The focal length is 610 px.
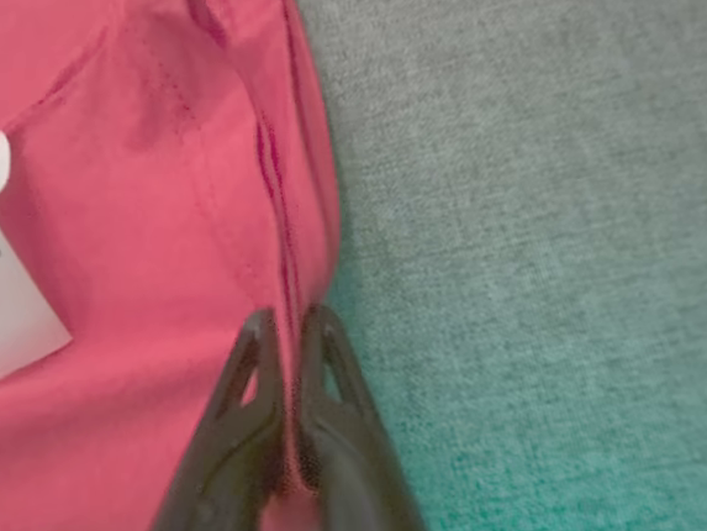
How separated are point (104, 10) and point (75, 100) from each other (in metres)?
0.027

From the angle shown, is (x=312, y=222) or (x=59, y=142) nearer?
(x=312, y=222)

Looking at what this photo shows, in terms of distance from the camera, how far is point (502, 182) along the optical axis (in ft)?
0.384

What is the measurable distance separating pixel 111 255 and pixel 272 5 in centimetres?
6.5

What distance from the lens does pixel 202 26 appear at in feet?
0.432

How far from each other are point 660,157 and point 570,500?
61 millimetres

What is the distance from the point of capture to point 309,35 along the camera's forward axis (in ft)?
0.447

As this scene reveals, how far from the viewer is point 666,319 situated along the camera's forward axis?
105 mm

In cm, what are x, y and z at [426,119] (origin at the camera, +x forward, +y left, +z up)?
(12.4, -1.4, 2.9)

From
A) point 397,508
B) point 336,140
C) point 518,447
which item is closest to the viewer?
point 397,508

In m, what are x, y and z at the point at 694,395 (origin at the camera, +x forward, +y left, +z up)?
(0.101, -0.053, -0.021)

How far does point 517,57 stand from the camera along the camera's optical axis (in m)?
0.125

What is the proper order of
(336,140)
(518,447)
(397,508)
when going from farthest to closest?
(336,140) > (518,447) > (397,508)

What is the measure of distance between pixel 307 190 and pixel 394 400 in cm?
4.2

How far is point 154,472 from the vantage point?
10.5 cm

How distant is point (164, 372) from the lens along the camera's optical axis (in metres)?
0.107

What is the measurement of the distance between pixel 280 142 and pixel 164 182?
26mm

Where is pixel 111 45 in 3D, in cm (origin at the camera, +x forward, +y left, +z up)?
(13.6, 5.6, 5.1)

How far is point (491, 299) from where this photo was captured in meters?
0.110

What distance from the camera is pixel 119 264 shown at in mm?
119

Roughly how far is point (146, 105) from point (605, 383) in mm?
106

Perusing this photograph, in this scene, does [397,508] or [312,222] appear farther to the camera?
[312,222]
